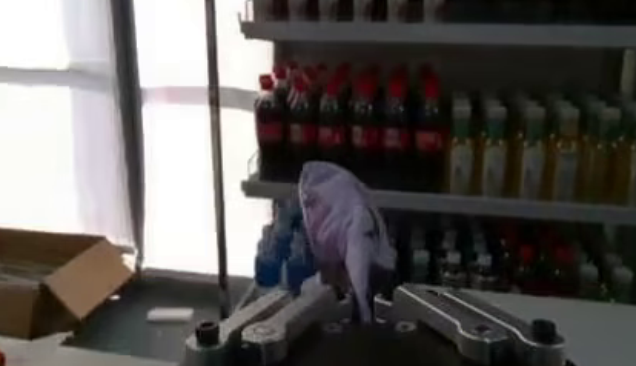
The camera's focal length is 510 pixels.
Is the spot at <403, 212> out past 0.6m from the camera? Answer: Yes.
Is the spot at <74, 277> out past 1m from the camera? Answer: Yes.
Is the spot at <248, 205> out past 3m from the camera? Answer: No.
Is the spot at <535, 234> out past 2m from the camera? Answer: No.
